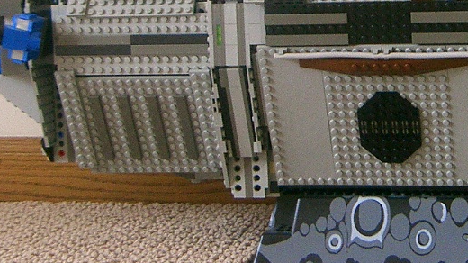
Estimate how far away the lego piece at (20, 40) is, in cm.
102.2
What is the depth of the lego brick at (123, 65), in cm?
104.8
